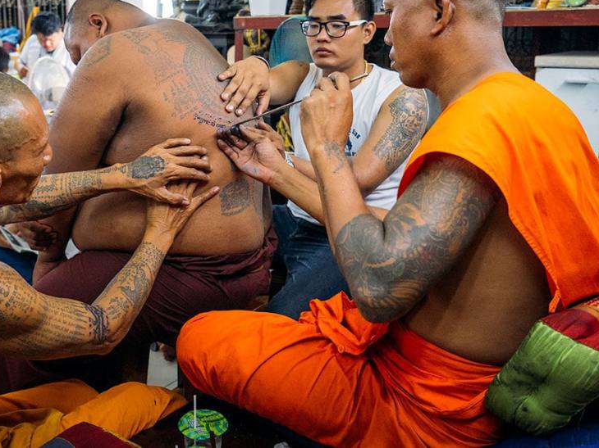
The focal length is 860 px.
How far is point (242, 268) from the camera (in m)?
1.68
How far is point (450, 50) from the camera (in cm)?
131.8
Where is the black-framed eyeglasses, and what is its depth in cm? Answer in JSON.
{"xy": [329, 27], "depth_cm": 197.7}
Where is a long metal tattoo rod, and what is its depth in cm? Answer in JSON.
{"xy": [281, 109], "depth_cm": 164.6}
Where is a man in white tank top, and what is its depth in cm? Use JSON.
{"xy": [364, 147], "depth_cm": 180.7}
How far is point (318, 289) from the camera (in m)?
1.86
